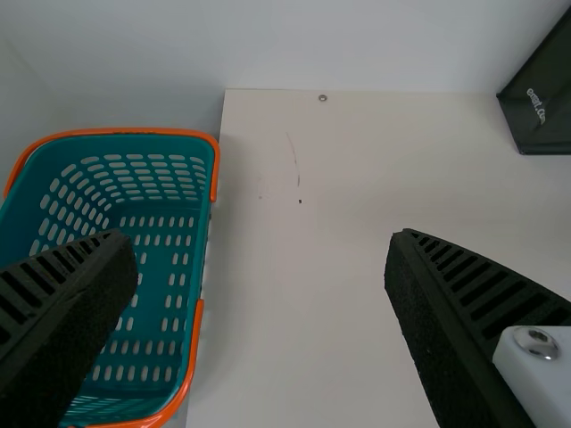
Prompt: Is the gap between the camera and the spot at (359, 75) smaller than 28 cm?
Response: No

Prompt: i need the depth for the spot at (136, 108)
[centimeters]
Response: It's roughly 64.4 cm from the lens.

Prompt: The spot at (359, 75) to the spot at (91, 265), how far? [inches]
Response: Looks like 22.5 in.

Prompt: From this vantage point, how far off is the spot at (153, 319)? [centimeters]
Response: Roughly 55.4 cm.

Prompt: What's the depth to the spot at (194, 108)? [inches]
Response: Estimated at 25.4 in.

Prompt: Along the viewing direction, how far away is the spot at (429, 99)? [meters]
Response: Somewhere near 0.601 m.

